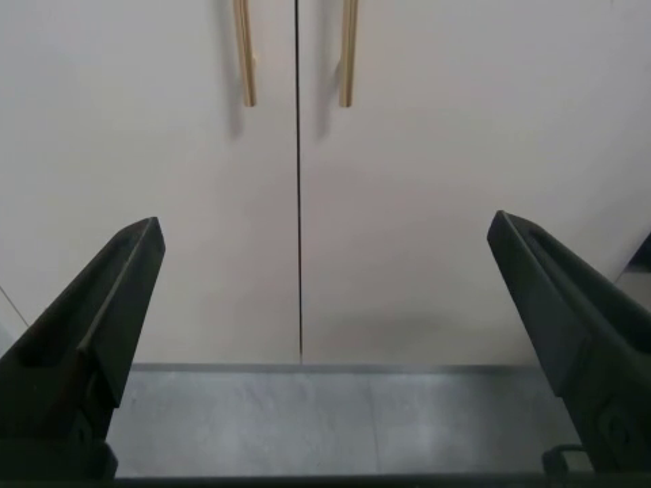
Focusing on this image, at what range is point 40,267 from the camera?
0.48 metres

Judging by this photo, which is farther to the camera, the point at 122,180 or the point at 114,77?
the point at 122,180

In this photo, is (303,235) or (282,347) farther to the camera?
(282,347)

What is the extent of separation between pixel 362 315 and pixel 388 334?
2.51 inches

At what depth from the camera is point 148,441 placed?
2.235ft

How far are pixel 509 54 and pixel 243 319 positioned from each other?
16.53 inches

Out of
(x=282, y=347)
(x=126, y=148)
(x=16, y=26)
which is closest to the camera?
(x=16, y=26)

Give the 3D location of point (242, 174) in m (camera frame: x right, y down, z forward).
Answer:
(-0.080, -0.066, 0.411)

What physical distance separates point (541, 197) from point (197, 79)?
345 millimetres

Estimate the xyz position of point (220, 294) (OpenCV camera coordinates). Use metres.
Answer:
(-0.131, 0.062, 0.538)

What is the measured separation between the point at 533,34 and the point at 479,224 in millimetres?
193

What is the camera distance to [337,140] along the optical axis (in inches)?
15.44

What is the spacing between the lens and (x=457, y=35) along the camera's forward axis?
335 millimetres

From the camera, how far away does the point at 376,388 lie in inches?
30.31

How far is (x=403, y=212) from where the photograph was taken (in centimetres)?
45.7

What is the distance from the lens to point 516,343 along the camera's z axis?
65.0cm

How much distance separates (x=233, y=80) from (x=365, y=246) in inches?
8.95

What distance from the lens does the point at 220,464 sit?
668mm

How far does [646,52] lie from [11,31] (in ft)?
1.57

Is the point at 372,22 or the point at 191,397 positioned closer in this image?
the point at 372,22

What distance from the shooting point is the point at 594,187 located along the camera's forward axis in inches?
17.60

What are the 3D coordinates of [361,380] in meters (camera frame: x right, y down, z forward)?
(0.061, 0.240, 0.781)

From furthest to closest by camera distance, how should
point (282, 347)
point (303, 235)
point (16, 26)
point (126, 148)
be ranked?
point (282, 347) → point (303, 235) → point (126, 148) → point (16, 26)
